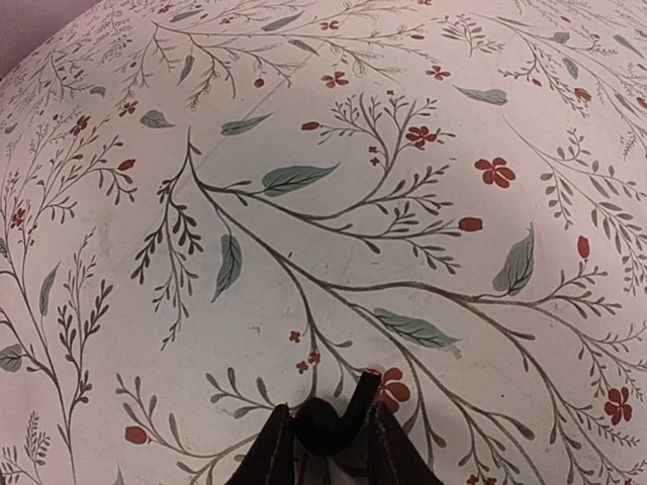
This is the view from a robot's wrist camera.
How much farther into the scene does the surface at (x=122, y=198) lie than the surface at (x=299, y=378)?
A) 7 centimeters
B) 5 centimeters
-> B) 5 centimeters
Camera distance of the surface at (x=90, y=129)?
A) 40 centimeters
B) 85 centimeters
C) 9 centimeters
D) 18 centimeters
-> D) 18 centimeters
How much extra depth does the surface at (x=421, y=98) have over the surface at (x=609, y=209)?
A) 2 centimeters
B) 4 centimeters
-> B) 4 centimeters
